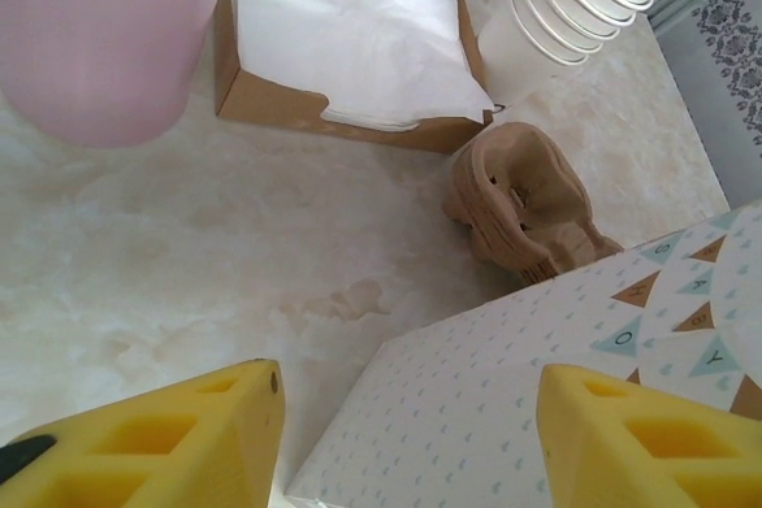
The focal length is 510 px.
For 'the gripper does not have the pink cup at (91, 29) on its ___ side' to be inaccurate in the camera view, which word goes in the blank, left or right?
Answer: left
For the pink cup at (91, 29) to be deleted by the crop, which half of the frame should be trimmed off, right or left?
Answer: left
